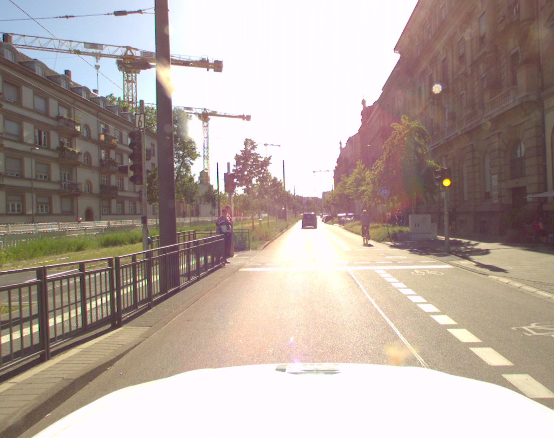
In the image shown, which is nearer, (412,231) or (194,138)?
(412,231)

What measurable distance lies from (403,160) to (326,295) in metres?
17.7

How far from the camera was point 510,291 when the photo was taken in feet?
23.8

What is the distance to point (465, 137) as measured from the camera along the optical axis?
23810mm

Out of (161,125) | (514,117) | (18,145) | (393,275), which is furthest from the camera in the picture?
(18,145)

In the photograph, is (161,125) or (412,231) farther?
(412,231)

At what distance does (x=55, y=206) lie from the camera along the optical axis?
40520mm

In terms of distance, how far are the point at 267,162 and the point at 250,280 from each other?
15.9 m

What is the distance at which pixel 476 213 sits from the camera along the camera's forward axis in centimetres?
2365

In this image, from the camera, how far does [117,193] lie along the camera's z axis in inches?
2097

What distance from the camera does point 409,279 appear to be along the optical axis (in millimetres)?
8833

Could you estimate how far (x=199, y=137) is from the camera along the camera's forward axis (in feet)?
249

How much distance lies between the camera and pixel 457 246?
16.2 metres

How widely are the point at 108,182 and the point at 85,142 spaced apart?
647 centimetres

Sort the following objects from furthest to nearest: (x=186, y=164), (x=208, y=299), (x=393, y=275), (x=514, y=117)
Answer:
(x=186, y=164)
(x=514, y=117)
(x=393, y=275)
(x=208, y=299)

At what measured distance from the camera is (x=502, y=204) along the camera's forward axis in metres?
20.3

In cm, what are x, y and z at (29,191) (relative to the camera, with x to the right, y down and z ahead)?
(-2215, -250, 3701)

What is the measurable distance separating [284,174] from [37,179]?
104ft

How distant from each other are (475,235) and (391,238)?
4703mm

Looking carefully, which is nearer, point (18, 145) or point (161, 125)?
point (161, 125)

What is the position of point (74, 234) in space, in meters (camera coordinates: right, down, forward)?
(-12.04, 0.90, 24.49)

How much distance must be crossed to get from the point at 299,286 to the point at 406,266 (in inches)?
166

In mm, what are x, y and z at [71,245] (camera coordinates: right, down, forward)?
(-10630, 1374, 21341)
